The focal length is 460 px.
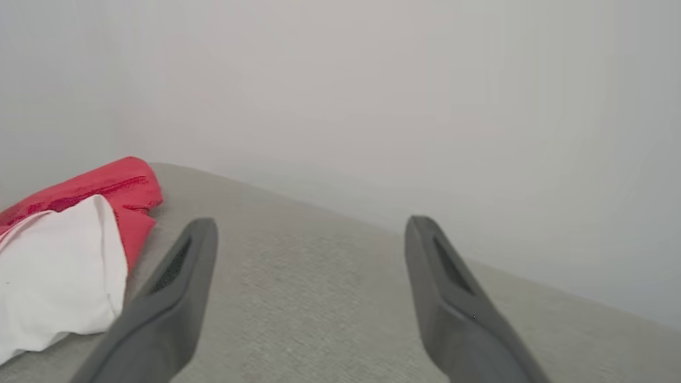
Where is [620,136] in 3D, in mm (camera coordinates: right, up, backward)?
(244, 49, -419)

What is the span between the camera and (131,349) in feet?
0.243

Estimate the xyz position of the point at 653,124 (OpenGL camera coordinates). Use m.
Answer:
(0.262, 0.057, -0.401)

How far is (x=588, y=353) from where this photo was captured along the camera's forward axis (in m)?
0.321

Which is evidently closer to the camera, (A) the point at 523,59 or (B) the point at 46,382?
(B) the point at 46,382

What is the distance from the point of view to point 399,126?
517mm

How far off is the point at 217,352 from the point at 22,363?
12.2 centimetres

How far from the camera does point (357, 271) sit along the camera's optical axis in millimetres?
378

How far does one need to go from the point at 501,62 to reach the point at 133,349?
43.3cm

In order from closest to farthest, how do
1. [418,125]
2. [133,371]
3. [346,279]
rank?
1. [133,371]
2. [346,279]
3. [418,125]

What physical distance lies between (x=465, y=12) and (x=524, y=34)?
0.056 m

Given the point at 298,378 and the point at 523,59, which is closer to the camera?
the point at 298,378

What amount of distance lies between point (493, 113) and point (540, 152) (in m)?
0.058

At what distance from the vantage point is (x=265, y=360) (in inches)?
11.47

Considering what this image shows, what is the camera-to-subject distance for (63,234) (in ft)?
1.133

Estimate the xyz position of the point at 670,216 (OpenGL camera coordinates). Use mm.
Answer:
(289, -21, -428)

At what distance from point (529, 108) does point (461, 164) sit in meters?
0.091

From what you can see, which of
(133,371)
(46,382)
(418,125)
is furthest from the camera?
(418,125)

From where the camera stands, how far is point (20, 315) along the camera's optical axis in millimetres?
293

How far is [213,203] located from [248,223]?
56 mm

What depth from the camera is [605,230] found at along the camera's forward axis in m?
0.461

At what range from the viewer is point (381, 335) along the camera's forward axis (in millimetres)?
319

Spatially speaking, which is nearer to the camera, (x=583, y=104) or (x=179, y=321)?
(x=179, y=321)
